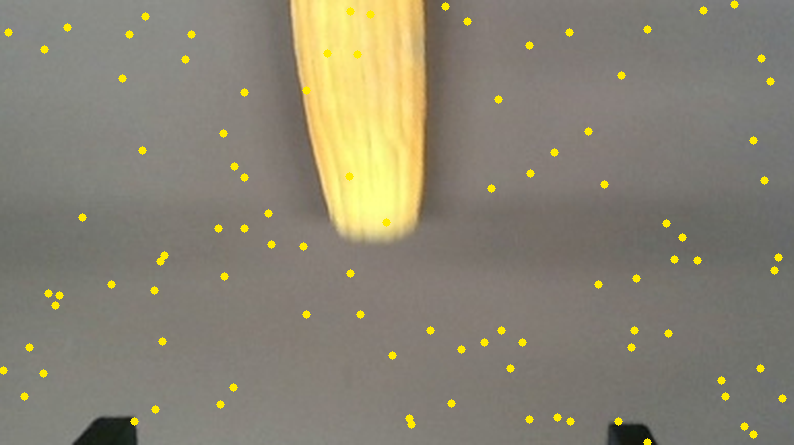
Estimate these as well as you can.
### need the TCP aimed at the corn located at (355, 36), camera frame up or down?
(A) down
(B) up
B

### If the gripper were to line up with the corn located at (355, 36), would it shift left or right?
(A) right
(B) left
B

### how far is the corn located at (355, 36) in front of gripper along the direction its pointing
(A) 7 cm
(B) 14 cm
B

